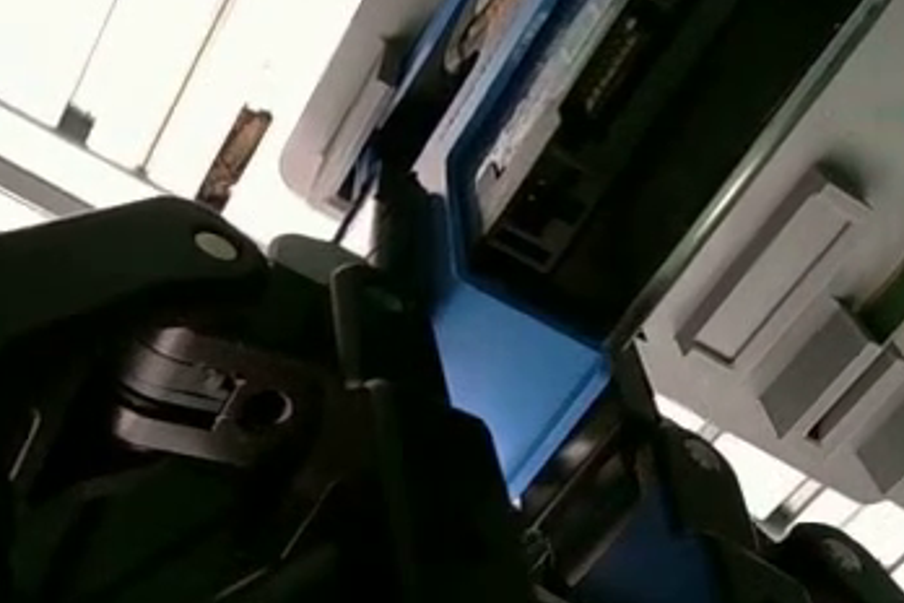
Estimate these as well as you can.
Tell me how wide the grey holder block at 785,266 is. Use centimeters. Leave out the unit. 2.3
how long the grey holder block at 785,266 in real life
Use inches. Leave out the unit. 2.1
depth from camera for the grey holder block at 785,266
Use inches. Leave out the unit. 10.4
